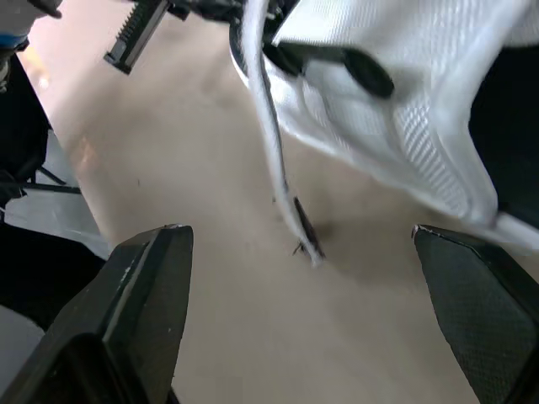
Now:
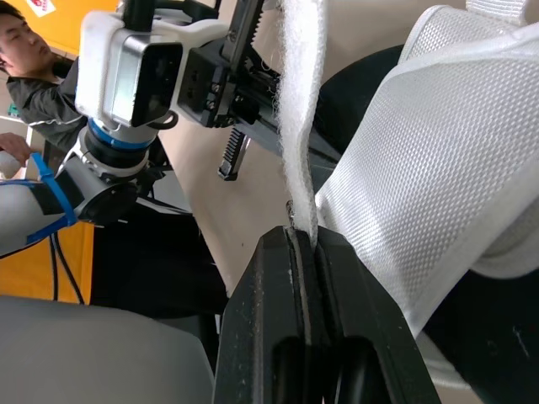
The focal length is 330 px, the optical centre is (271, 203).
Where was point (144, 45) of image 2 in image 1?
out of view
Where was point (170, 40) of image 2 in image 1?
out of view
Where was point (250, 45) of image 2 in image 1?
out of view
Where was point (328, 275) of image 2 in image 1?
on the gripper
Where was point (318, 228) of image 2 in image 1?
on the gripper
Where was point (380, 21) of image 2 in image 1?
out of view
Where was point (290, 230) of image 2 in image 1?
on the gripper
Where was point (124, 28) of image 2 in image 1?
out of view
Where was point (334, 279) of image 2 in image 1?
on the gripper
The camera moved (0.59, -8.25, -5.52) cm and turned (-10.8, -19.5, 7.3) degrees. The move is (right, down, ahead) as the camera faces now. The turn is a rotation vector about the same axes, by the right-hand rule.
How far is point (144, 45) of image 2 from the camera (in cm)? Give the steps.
Same point in image 1: out of view, so can't triangulate
Depth ~ 14.5 cm
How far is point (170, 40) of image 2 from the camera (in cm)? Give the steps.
Same point in image 1: out of view, so can't triangulate
Depth ~ 16.3 cm
